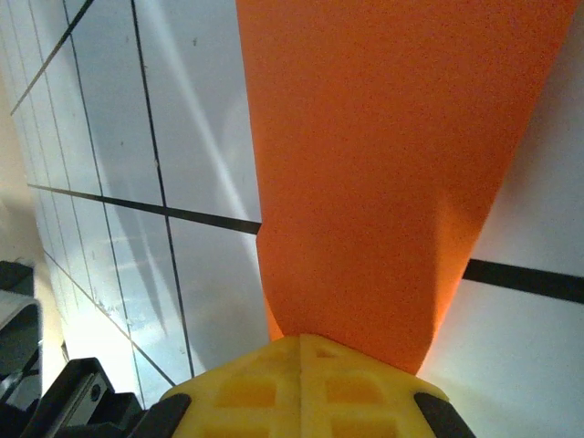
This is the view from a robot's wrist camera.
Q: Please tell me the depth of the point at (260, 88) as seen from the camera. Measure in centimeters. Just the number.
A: 8.6
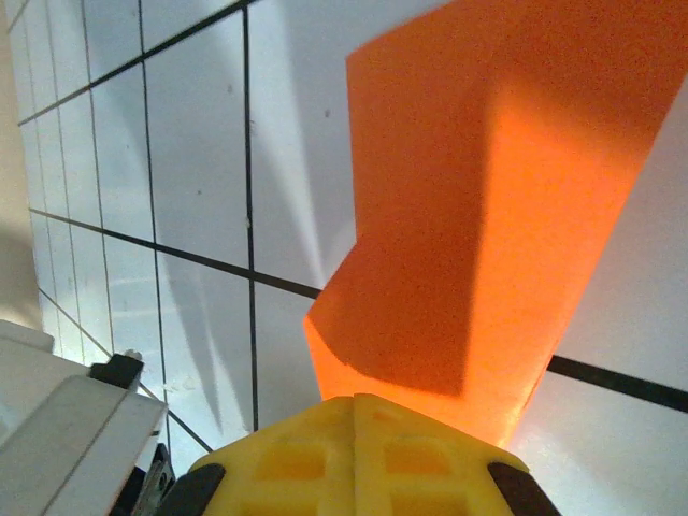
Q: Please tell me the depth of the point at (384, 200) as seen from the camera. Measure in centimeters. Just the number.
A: 11.3
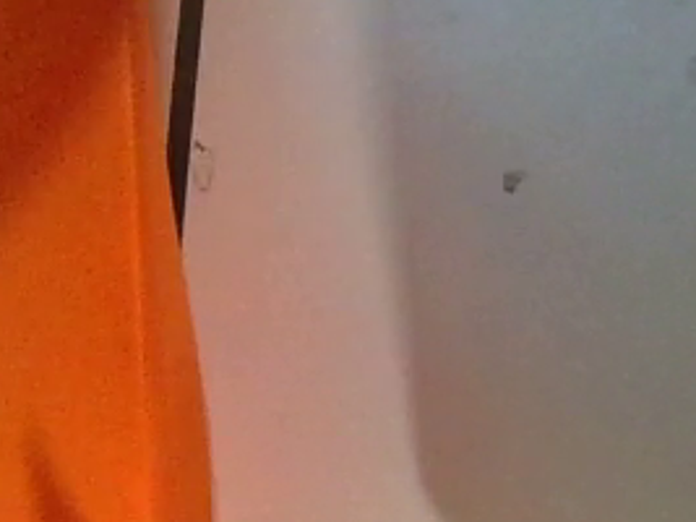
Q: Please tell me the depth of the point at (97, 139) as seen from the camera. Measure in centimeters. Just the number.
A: 12.5
